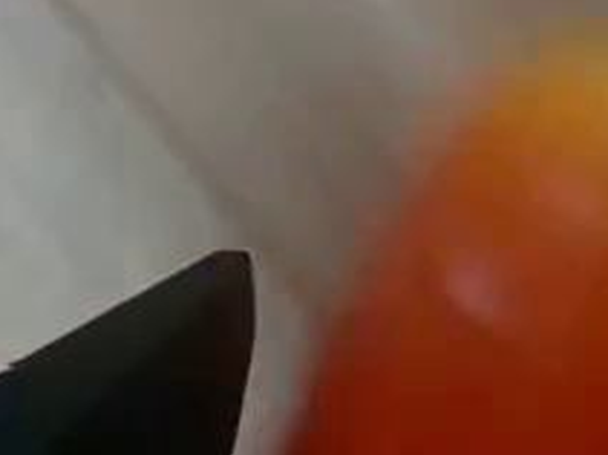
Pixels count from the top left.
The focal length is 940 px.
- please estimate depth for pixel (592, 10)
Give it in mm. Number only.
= 114
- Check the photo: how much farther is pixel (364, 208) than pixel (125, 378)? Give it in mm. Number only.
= 49
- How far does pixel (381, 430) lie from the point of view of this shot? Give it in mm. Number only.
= 107
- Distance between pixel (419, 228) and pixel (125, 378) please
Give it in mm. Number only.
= 47
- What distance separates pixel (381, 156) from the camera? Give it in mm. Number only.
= 125
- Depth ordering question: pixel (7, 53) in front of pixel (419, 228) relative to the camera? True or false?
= False
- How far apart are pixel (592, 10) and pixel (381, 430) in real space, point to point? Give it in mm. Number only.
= 58
